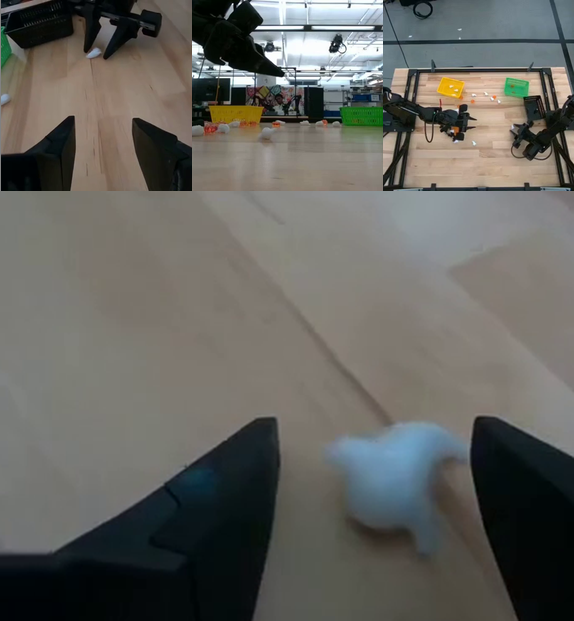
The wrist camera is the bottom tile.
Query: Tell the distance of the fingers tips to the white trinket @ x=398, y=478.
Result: 0.9 centimetres.
